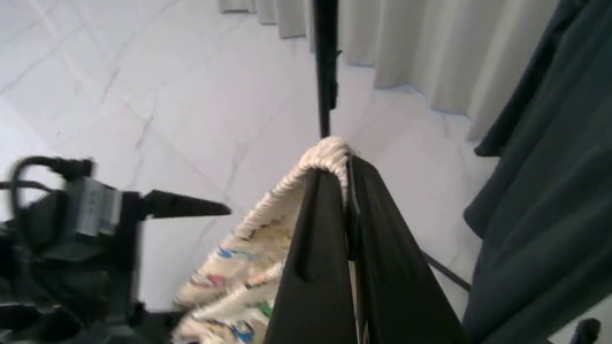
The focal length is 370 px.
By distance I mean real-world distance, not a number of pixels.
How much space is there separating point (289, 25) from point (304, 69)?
0.781 ft

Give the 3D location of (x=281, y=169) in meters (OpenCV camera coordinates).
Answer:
(-0.084, -0.009, 1.274)

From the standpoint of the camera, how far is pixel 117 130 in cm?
140.5

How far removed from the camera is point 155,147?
1349 mm

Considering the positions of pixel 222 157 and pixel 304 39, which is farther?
pixel 304 39

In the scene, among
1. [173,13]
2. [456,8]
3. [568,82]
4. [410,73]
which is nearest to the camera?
[568,82]

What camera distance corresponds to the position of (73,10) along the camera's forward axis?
192.6cm

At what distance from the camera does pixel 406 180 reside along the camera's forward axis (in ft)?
3.991

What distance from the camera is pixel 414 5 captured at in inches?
46.99

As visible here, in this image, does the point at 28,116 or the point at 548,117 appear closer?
the point at 548,117

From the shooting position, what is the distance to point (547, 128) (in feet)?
1.505

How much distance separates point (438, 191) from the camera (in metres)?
1.182

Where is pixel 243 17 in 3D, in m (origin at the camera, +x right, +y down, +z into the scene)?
(-0.308, -0.758, 1.826)

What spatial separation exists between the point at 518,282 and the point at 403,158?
854mm

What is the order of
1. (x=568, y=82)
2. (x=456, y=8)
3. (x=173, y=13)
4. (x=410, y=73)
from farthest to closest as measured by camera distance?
(x=173, y=13) > (x=410, y=73) > (x=456, y=8) > (x=568, y=82)

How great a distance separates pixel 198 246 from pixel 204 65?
0.868 m

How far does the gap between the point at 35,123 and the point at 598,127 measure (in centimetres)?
172.5

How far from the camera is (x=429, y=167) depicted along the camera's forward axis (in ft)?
4.071

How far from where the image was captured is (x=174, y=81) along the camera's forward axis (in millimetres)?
1567

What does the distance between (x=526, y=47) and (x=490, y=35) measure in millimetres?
116

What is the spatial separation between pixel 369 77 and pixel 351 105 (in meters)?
0.179

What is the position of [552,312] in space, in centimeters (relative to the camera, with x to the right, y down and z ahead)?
(27.2, 15.5, 39.8)

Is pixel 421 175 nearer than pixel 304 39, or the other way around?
pixel 421 175
